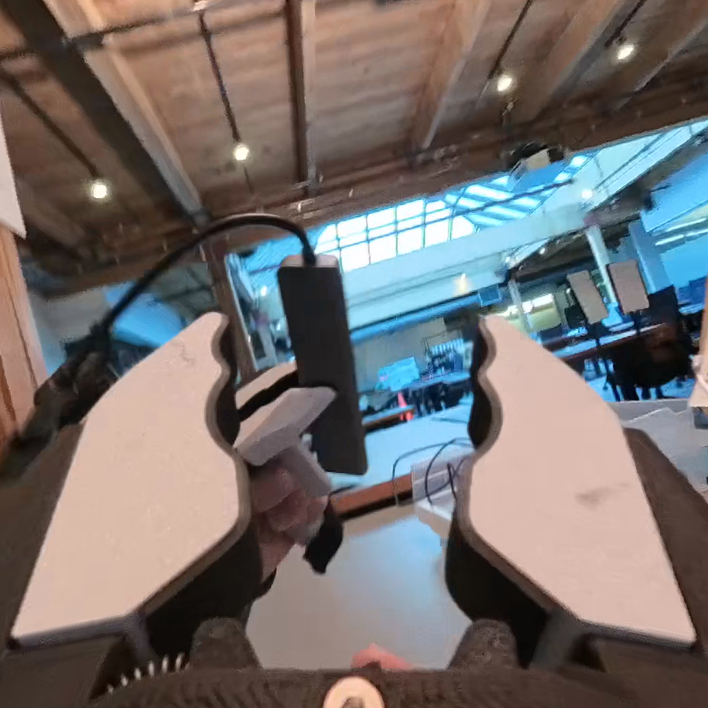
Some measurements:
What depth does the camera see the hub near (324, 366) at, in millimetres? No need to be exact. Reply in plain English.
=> Along the camera's viewing axis, the hub near (324, 366) is 247 millimeters out.
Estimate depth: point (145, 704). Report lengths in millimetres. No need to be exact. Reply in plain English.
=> Relative to the camera, point (145, 704) sits at a depth of 51 millimeters.
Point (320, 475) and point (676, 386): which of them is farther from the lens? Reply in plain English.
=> Measured from the camera, the farther of point (320, 475) and point (676, 386) is point (676, 386).
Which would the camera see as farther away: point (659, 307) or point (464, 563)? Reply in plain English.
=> Checking point (659, 307) against point (464, 563), the farther from the camera turns out to be point (659, 307).
